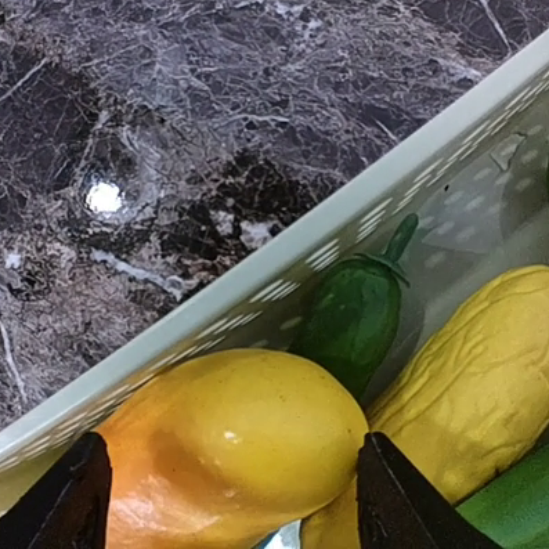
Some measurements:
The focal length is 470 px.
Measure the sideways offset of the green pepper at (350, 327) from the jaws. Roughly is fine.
right 3 centimeters
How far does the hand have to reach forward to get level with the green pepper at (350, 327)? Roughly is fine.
5 centimeters
